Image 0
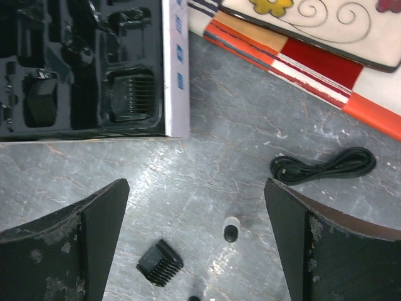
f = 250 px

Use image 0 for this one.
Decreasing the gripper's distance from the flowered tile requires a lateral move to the right.
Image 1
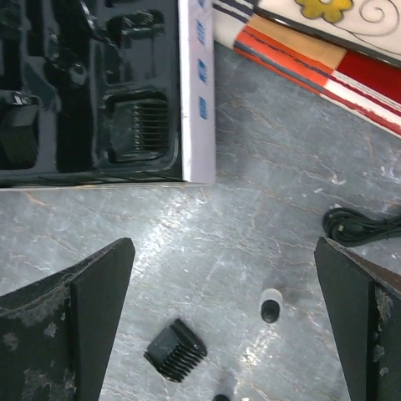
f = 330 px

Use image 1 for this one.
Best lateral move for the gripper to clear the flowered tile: left.
